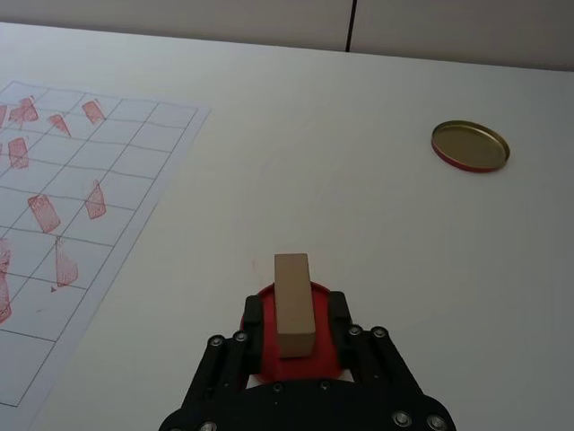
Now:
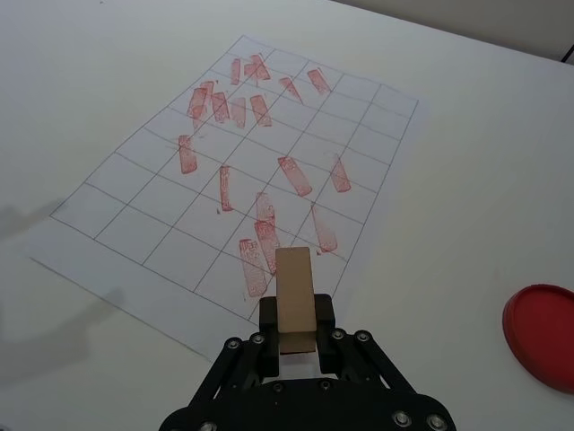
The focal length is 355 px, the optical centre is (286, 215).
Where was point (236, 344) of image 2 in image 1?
on the gripper
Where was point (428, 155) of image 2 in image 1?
[198, 161]
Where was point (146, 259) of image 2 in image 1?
out of view
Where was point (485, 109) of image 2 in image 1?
[265, 105]
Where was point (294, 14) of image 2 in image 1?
[80, 54]
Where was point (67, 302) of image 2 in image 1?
out of view
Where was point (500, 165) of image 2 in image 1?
[275, 155]
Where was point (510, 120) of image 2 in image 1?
[290, 111]
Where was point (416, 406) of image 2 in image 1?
on the gripper
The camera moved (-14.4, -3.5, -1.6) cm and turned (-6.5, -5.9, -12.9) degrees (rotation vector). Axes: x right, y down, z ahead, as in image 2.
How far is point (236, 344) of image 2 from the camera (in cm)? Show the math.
In image 1: it moves with the camera, so can't triangulate
Depth ≈ 15.1 cm
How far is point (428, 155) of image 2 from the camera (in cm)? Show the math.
In image 1: (198, 161)
Lens distortion: small
Without the rotation = (198, 161) rotated by (6.5, 5.9, 12.9) degrees = (253, 106)
Disparity in x = 253 - 428 = -175 px
Pixels from centre = 253 - 286 = -33 px
Depth = (focal length · move right - pixels from centre · move ahead) / disparity = (355 · (-14.4) - (-33) · (-1.6)) / (-175) = (-5112 - 52.8) / (-175) = -5164.8 / (-175) = 29.5 cm
